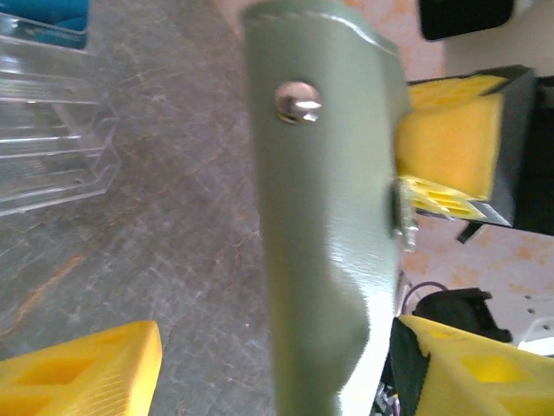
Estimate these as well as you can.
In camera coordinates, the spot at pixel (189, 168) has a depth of 36.3cm.
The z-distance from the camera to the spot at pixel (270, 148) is 6.5cm.
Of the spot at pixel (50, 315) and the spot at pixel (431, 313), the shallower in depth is the spot at pixel (50, 315).
